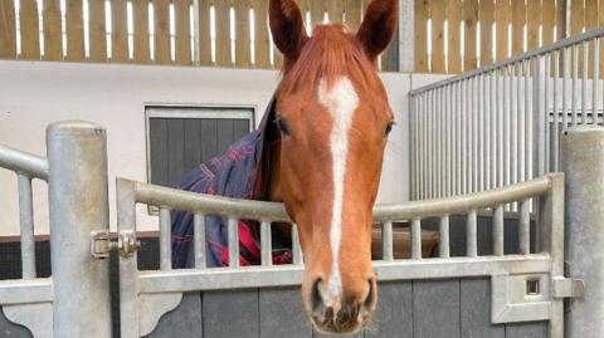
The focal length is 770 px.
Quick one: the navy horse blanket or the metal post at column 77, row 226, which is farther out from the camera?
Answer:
the navy horse blanket
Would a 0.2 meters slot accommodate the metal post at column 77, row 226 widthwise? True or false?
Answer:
true
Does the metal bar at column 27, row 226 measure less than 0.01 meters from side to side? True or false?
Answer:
false
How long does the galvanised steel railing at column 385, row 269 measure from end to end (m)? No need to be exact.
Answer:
~1.2 meters
